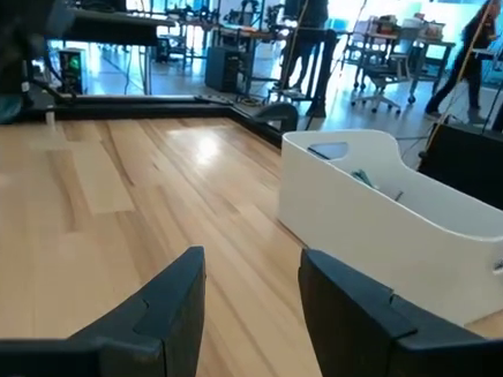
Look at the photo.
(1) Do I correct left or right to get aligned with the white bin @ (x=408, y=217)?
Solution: right
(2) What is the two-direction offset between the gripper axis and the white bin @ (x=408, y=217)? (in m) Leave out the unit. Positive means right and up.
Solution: 0.105, -0.038
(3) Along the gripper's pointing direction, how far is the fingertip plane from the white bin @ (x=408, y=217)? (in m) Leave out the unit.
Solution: 0.115
